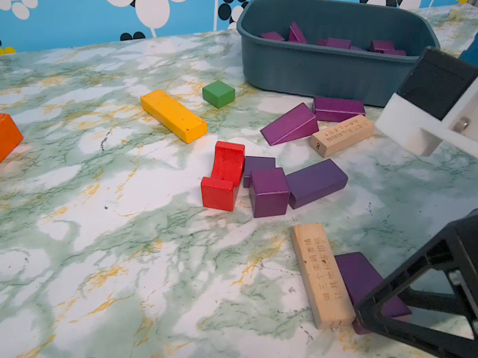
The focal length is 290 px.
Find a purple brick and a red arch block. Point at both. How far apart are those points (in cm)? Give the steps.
Purple brick: at (316, 181), depth ≈ 27.1 cm
Red arch block: at (219, 186), depth ≈ 24.3 cm
Difference in the image plane ≈ 9.0 cm
Depth difference = 27.1 - 24.3 = 2.8 cm
Total distance = sqrt(difference in the image plane^2 + depth difference^2) = sqrt(9.0^2 + 2.8^2) = 9.4 cm
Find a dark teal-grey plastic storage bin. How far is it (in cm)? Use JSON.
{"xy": [287, 67], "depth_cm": 35.3}
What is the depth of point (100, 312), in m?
0.206
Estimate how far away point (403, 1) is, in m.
0.620
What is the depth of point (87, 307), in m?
0.208
